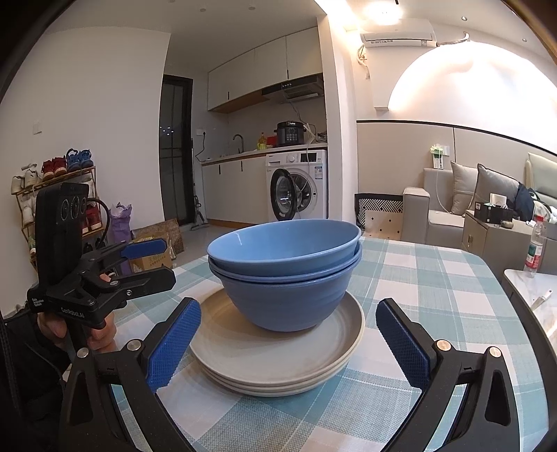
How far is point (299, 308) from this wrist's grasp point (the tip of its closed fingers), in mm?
52

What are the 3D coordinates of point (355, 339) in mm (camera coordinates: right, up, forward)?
(63, -93, 179)

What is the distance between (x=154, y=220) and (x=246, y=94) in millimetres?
1775

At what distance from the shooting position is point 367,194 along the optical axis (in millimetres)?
2049

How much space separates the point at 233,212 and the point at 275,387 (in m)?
2.539

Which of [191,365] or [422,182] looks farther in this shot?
[422,182]

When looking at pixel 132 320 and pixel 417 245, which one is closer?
pixel 132 320

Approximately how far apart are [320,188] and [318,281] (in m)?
1.678

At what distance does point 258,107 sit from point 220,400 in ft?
9.885

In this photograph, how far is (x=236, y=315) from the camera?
0.837ft

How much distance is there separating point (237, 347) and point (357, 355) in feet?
0.429

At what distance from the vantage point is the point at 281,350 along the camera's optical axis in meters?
0.198

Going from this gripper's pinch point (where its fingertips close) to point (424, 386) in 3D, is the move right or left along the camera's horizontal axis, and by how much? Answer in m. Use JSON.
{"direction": "right", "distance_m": 0.049}

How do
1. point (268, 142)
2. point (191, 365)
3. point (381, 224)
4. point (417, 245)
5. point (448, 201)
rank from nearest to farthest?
point (191, 365)
point (417, 245)
point (448, 201)
point (381, 224)
point (268, 142)

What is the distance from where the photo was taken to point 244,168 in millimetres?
2239

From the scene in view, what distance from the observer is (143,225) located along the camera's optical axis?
155.2 centimetres

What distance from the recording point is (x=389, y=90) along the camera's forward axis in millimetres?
1570

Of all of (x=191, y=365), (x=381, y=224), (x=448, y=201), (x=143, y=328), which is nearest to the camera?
(x=191, y=365)

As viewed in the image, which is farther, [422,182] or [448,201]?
[422,182]

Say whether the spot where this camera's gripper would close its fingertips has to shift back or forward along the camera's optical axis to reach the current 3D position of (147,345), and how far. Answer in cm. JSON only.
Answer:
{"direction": "back", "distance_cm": 6.6}

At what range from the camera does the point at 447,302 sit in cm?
26.5

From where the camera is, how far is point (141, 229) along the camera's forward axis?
4.909ft

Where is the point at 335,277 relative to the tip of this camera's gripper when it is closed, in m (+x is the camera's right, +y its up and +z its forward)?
(0.036, 0.007, 0.038)

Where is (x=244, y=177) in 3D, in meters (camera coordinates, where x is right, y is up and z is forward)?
(-0.491, 0.706, 2.279)

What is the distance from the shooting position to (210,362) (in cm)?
17.4

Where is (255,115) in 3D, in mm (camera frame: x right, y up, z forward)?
(-451, 1688, 2491)

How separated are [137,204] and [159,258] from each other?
59.4 cm
